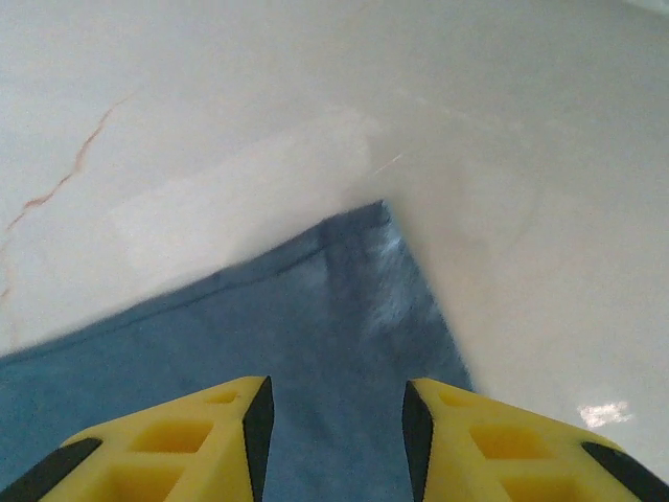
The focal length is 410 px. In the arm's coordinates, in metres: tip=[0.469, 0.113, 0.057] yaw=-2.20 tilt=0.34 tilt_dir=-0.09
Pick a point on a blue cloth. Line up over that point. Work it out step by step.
Blue cloth: pixel (332, 314)
Spot straight below the gripper: (359, 335)
Offset right in the picture ≈ -0.008 m
Offset up in the picture ≈ 0.006 m
Picture right, in the arm's axes = (cos(yaw), sin(yaw)) = (cos(-2.20), sin(-2.20)) = (-0.589, -0.808)
Picture up, in the arm's axes = (-sin(yaw), cos(yaw)) = (0.808, -0.589)
Move = offset right * picture right + offset up * picture up = -0.008 * (-0.589, -0.808) + 0.006 * (0.808, -0.589) = (0.010, 0.003) m
Goal = tip + move = (0.469, 0.113) + (0.010, 0.003) = (0.479, 0.116) m
Distance to move = sqrt(0.010^2 + 0.003^2) = 0.010 m
Lined up already (within 0.02 m)? 0.010 < 0.02, so yes
